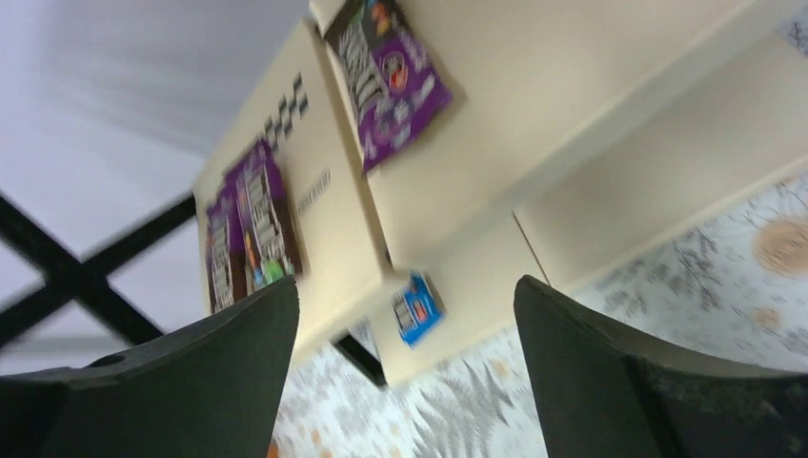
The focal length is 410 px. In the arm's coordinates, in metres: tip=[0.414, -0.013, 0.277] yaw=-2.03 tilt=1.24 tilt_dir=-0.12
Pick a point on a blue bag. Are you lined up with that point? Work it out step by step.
Blue bag: pixel (416, 307)
Where the gripper would land if lowered straight down: (637, 307)
Offset right in the picture ≈ -0.200 m
Offset up in the picture ≈ 0.006 m
Picture right, in the arm's axes = (cos(yaw), sin(yaw)) = (cos(-2.03), sin(-2.03)) = (-0.443, -0.896)
Picture up, in the arm's axes = (-sin(yaw), cos(yaw)) = (0.896, -0.443)
Move = offset right × picture right + offset up × picture up = -0.200 × (-0.443, -0.896) + 0.006 × (0.896, -0.443) = (0.094, 0.177) m
New position = tip + move = (0.414, -0.013) + (0.094, 0.177) = (0.508, 0.164) m
Distance to move = √(0.094² + 0.177²) = 0.200 m
Lined up (within 0.02 m)? 0.200 ≥ 0.02, so no
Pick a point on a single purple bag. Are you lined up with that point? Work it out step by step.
Single purple bag: pixel (391, 81)
Where the gripper would land if lowered straight down: (637, 307)
Offset right in the picture ≈ -0.034 m
Offset up in the picture ≈ 0.108 m
Picture right, in the arm's axes = (cos(yaw), sin(yaw)) = (cos(-2.03), sin(-2.03)) = (-0.443, -0.896)
Picture up, in the arm's axes = (-sin(yaw), cos(yaw)) = (0.896, -0.443)
Move = offset right × picture right + offset up × picture up = -0.034 × (-0.443, -0.896) + 0.108 × (0.896, -0.443) = (0.112, -0.017) m
New position = tip + move = (0.414, -0.013) + (0.112, -0.017) = (0.526, -0.030) m
Distance to move = √(0.112² + (-0.017)²) = 0.113 m
Lined up (within 0.02 m)? 0.113 ≥ 0.02, so no
